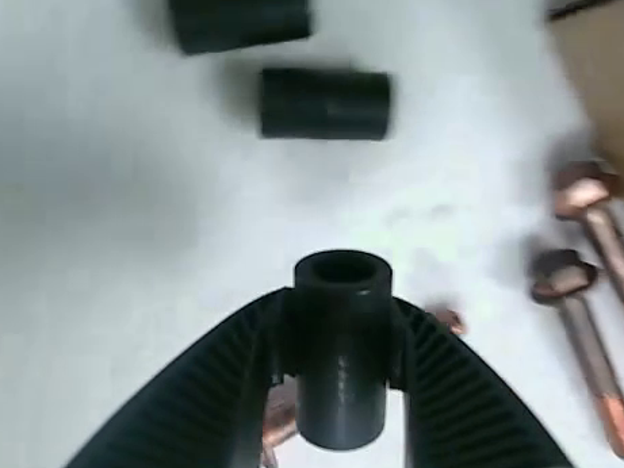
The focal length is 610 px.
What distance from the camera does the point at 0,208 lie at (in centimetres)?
16.8

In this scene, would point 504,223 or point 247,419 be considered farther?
point 504,223

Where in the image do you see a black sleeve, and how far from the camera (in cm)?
[339,375], 12.0 cm

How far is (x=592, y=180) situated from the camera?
0.162 metres

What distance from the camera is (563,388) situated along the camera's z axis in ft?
0.628

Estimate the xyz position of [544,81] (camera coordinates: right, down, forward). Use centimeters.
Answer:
(6.7, -4.4, 17.2)

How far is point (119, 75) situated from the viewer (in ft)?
0.534

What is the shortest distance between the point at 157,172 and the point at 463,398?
106 mm

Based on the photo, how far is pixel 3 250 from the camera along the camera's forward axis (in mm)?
170

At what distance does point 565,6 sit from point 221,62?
0.316 feet

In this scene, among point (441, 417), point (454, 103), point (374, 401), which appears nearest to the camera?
point (441, 417)

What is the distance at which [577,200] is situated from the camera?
0.163 metres

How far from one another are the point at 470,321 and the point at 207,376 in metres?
0.103

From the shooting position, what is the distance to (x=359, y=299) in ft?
0.379

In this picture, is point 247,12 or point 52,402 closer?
point 247,12

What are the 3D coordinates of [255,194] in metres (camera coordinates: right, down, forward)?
(-0.016, -0.011, 0.172)

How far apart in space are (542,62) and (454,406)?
11.5cm

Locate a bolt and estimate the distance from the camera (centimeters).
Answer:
(278, 430), 17.5 centimeters

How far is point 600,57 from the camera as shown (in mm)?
147
